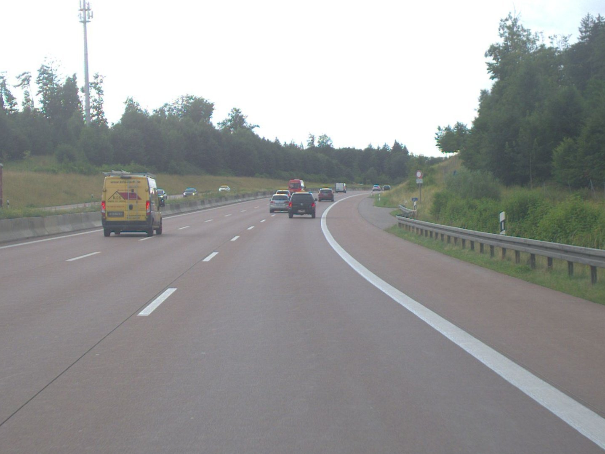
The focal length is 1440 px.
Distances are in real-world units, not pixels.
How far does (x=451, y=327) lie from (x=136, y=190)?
40.1m

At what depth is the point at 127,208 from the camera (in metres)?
56.9

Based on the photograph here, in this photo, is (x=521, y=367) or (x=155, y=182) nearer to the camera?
(x=521, y=367)

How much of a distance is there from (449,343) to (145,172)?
141ft

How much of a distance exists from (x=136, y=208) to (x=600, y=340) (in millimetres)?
41949

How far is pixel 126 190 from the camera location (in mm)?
56945

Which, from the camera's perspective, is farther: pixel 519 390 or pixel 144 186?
pixel 144 186

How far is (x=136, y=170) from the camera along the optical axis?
57.6 meters

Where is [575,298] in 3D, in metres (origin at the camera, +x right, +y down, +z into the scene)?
(4.38, 1.13, 23.23)

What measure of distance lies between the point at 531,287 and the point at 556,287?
1.55 ft

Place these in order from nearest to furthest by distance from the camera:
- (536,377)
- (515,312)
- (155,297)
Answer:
(536,377)
(515,312)
(155,297)

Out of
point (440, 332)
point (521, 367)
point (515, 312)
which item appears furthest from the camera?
point (515, 312)

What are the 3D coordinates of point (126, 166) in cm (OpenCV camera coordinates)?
(-695, -237, 5691)

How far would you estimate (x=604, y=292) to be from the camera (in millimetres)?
23631

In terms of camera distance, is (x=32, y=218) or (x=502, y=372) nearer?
(x=502, y=372)

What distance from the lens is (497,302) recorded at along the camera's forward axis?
72.6 feet

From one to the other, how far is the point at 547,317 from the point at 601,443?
33.3ft

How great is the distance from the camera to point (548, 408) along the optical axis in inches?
425

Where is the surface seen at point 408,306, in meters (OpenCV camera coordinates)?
(1.54, 1.15, 21.06)

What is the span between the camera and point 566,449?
29.5 feet

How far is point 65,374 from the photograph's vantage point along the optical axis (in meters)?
12.7

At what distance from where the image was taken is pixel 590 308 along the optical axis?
829 inches

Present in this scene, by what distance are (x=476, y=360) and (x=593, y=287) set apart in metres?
11.3
